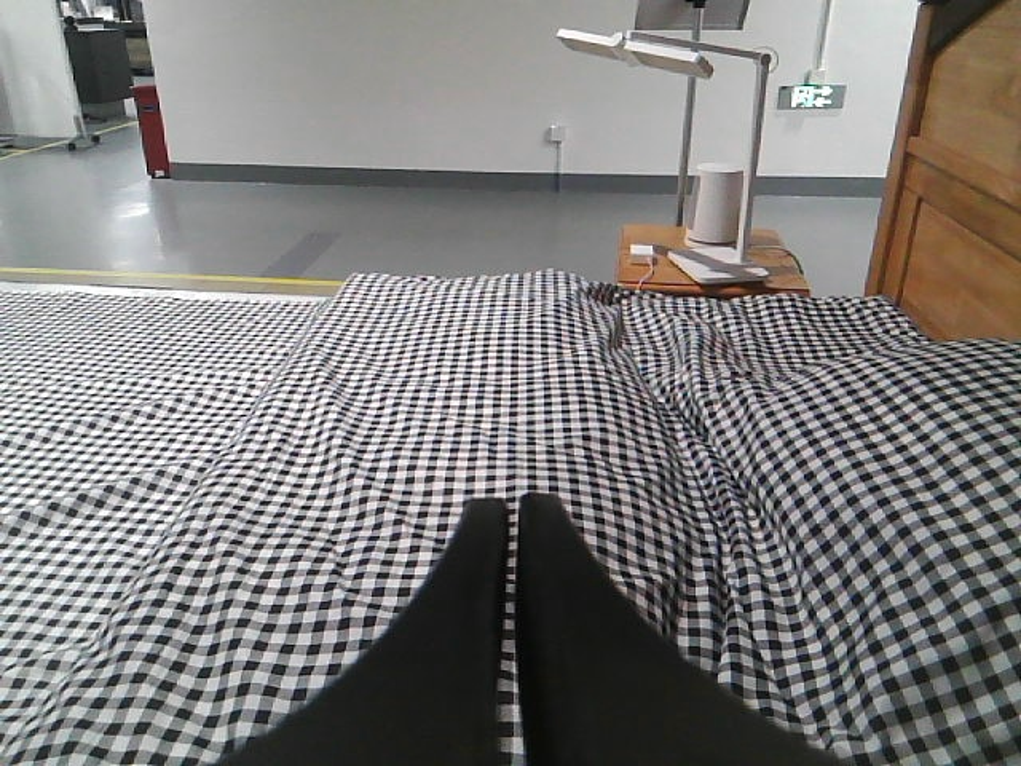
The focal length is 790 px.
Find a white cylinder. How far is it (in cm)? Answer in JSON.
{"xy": [717, 203], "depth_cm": 186.4}
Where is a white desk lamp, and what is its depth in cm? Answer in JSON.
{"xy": [670, 58], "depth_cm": 140.2}
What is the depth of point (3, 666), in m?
0.70
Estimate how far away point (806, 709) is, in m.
0.61
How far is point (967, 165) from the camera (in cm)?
116.6
